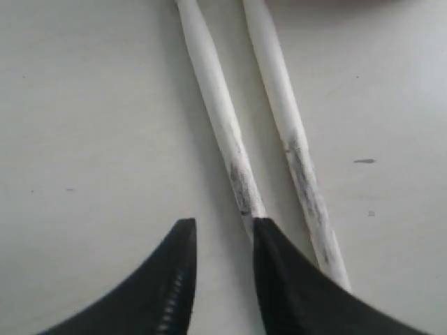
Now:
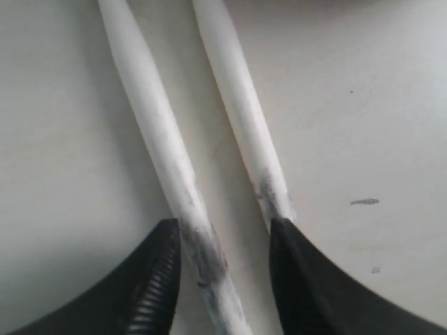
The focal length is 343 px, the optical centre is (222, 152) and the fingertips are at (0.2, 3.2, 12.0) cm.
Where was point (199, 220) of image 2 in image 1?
[244, 165]
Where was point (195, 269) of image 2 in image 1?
[240, 201]
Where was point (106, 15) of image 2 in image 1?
[182, 13]
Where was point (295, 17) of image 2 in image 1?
[320, 18]
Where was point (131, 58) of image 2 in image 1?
[199, 46]
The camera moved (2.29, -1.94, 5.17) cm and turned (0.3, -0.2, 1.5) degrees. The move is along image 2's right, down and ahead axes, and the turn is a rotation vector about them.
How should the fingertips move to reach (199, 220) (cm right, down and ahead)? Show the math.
In image 1: (244, 165)
Lens distortion: small
With the camera's turn undone = (244, 165) rotated by (-0.3, 0.2, -1.5) degrees = (246, 166)
Parallax in y = 166 - 220 = -54 px
Pixels from centre = 166 - 152 = 14 px
Depth = (focal length * move down - pixels from centre * move ahead) / parallax = (343 * (-1.94) - 14 * 5.17) / (-54) = (-665.42 - 72.38) / (-54) = -737.8 / (-54) = 13.7 cm
Right of the camera = (x - centre x) * depth / focal length = (199 - 222) * 13.7 / 343 = -0.9 cm
Down from the camera = (y - centre y) * depth / focal length = (220 - 152) * 13.7 / 343 = 2.7 cm
From the fingertips = (right, down, depth) - fingertips = (-0.9, 2.7, 13.7) - (0.2, 3.2, 12.0) = (-1.1, -0.5, 1.7) cm
Between the fingers? no
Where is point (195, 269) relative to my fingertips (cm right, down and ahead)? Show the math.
In image 1: (240, 201)
Lens distortion: small
With the camera's turn undone = (240, 201) rotated by (-0.3, 0.2, -1.5) degrees = (243, 202)
Parallax in y = 202 - 269 = -67 px
Pixels from centre = 202 - 152 = 50 px
Depth = (focal length * move down - pixels from centre * move ahead) / parallax = (343 * (-1.94) - 50 * 5.17) / (-67) = (-665.42 - 258.5) / (-67) = -923.92 / (-67) = 13.8 cm
Right of the camera = (x - centre x) * depth / focal length = (195 - 222) * 13.8 / 343 = -1.1 cm
Down from the camera = (y - centre y) * depth / focal length = (269 - 152) * 13.8 / 343 = 4.7 cm
From the fingertips = (right, down, depth) - fingertips = (-1.1, 4.7, 13.8) - (0.2, 3.2, 12.0) = (-1.3, 1.5, 1.8) cm
Between the fingers? no
